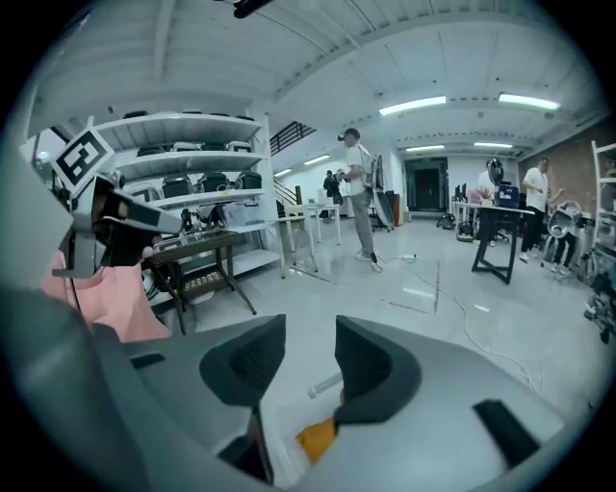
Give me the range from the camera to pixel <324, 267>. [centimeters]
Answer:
approx. 186.5 centimeters
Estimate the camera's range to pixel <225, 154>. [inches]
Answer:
approx. 49.2 inches
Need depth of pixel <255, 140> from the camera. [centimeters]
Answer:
approx. 177.0 centimeters
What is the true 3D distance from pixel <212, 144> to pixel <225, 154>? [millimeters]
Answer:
approx. 288 millimeters
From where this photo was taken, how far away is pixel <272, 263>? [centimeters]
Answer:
approx. 217.3 centimeters
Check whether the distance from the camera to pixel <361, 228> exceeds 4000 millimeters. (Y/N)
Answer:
N
